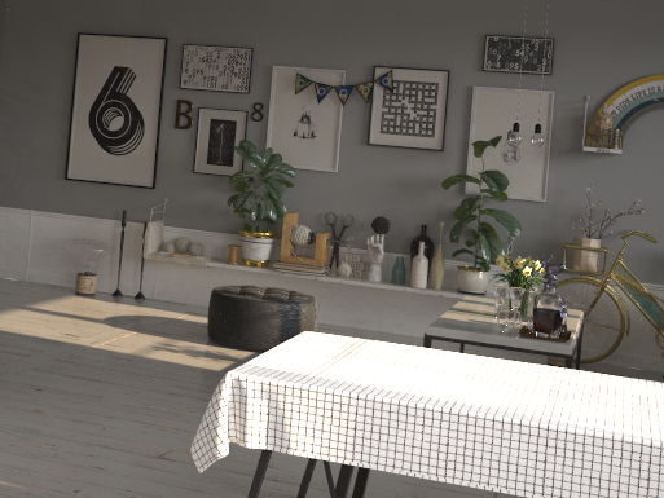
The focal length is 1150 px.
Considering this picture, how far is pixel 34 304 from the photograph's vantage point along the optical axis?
27.7 ft

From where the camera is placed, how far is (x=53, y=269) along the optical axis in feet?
31.2

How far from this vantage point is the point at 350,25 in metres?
8.75

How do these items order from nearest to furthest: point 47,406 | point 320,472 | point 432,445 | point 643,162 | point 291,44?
point 432,445 < point 320,472 < point 47,406 < point 643,162 < point 291,44

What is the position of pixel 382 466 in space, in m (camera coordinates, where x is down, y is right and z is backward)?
(0.54, 0.12, -3.02)

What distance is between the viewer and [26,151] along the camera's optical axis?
9.51m

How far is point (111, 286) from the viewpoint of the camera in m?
9.39

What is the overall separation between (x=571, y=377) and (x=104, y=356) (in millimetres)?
3962

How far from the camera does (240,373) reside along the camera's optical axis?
10.2 feet

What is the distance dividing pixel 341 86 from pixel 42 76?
2618 millimetres

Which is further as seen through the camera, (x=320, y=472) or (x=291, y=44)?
(x=291, y=44)

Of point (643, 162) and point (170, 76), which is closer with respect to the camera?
point (643, 162)

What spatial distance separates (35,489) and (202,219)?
192 inches

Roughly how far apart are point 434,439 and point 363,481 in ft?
5.06

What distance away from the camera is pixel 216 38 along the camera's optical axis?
9026 mm

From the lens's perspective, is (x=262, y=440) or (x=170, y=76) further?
(x=170, y=76)

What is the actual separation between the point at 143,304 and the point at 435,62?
2.93 m

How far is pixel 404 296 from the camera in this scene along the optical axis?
881cm

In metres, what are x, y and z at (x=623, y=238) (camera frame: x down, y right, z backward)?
(-0.09, 1.98, -8.14)

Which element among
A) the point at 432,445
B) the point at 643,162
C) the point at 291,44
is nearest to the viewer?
the point at 432,445

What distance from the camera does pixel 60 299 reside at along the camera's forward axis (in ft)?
28.9

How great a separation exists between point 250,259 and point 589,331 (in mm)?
2498

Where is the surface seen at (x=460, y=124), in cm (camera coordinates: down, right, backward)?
(-93, 95, -861)
